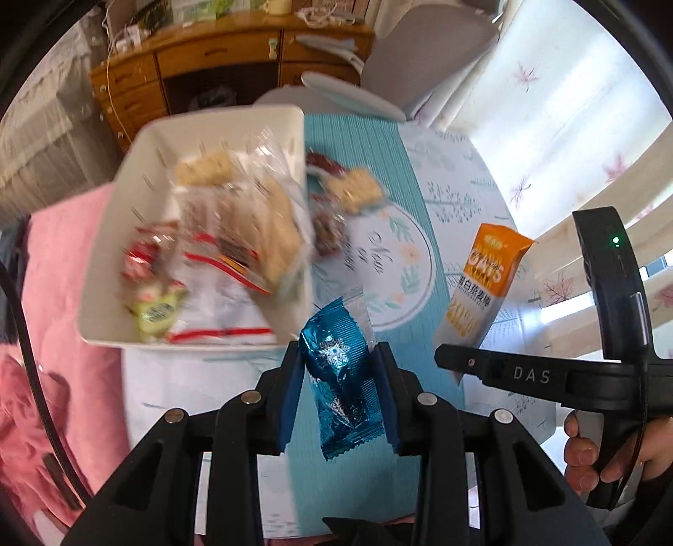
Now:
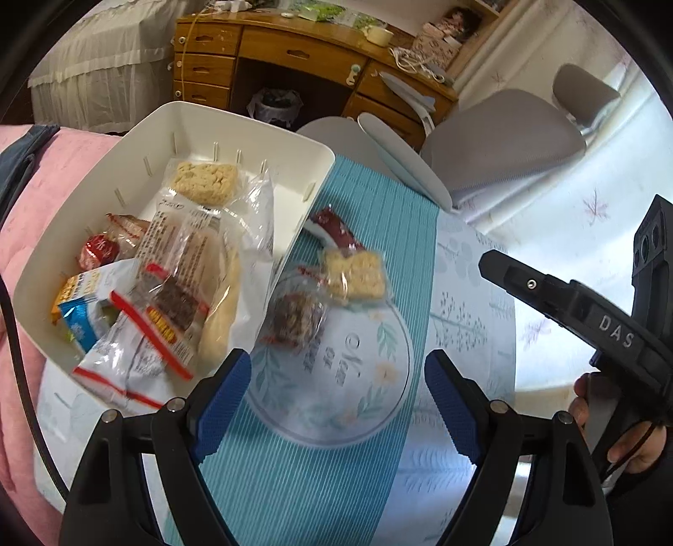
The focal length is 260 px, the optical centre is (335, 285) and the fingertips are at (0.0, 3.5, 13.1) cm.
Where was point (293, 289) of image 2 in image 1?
[315, 212]
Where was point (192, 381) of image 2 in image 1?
[271, 298]
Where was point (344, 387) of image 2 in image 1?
[384, 274]
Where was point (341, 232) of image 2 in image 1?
[329, 163]
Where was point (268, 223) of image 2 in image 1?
[283, 163]
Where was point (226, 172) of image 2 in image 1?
[219, 157]
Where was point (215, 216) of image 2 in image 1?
[230, 188]
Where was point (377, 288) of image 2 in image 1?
[374, 191]
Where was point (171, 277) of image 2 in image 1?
[220, 238]
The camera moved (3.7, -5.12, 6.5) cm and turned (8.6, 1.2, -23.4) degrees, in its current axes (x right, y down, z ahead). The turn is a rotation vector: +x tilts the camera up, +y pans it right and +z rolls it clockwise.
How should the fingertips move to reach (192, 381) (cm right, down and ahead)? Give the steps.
Match in image 1: (271, 298)
Lens distortion: too large to triangulate
Depth by eye ~ 16.4 cm
Right of the camera ~ -10.7 cm
Down from the camera ~ 7.2 cm
Offset = (right, down, depth) - fingertips = (-10.7, 7.2, 16.4) - (0.0, 3.5, 13.1) = (-10.7, 3.7, 3.3) cm
Would the fingertips close on that exact spot? no
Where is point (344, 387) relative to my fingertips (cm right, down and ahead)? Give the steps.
Match in image 1: (384, 274)
Lens distortion: too large to triangulate
Depth by eye ~ 26.0 cm
Right of the camera ~ 1.0 cm
Down from the camera ~ 10.9 cm
Offset = (right, down, depth) - fingertips = (1.0, 10.9, 26.0) - (0.0, 3.5, 13.1) = (1.0, 7.4, 12.9) cm
Would the fingertips close on that exact spot? no
